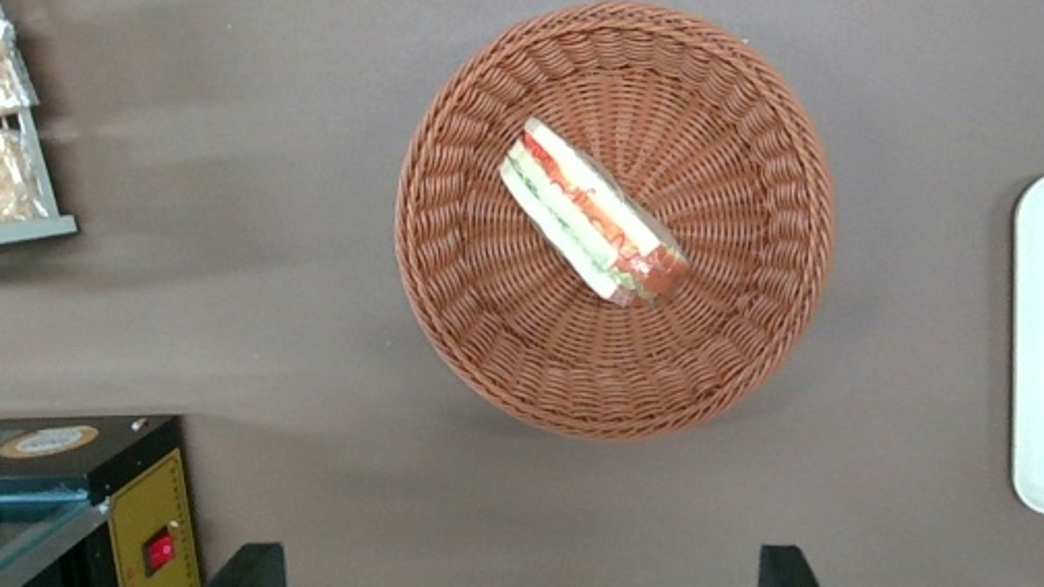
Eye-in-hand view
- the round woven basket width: 292 millimeters
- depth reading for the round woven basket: 562 millimeters
